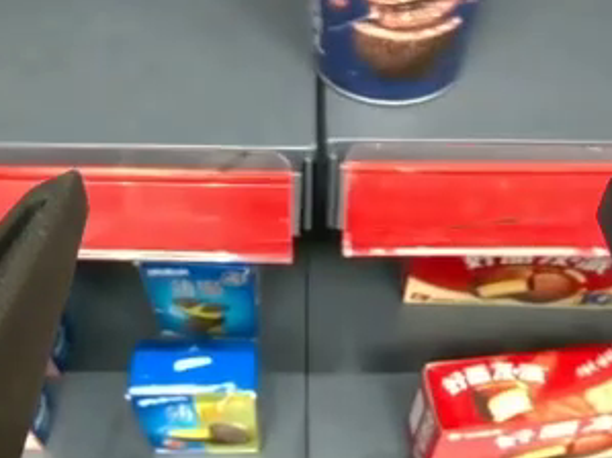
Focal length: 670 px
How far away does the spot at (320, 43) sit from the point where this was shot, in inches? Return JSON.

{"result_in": 10.6}

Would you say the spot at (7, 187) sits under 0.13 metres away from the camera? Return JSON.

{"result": false}

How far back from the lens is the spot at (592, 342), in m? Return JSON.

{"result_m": 0.635}

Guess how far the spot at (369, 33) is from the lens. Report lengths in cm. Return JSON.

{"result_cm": 24.9}

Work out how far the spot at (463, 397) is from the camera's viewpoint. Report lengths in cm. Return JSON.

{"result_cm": 49.9}

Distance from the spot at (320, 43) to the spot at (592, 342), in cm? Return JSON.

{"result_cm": 48.5}

